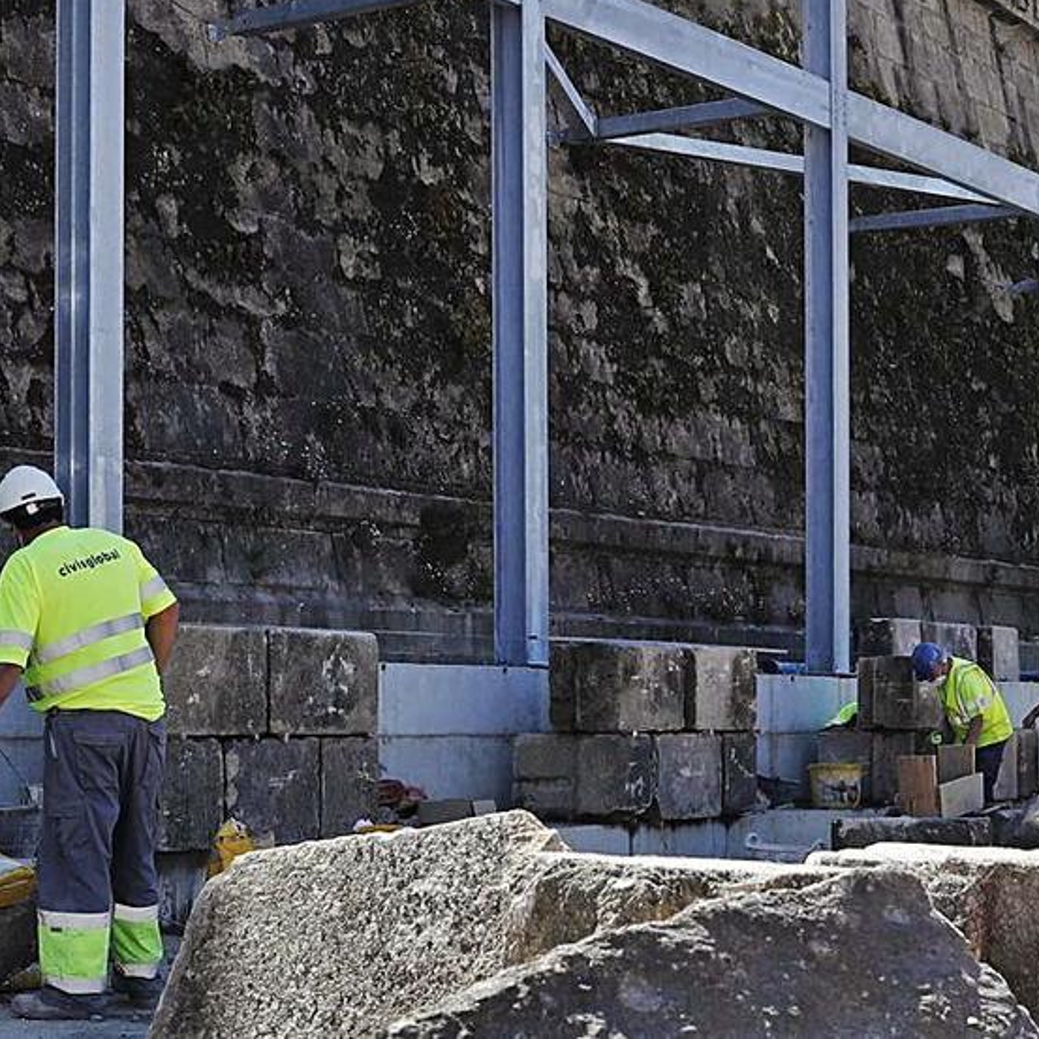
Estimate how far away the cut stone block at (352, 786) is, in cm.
971.1
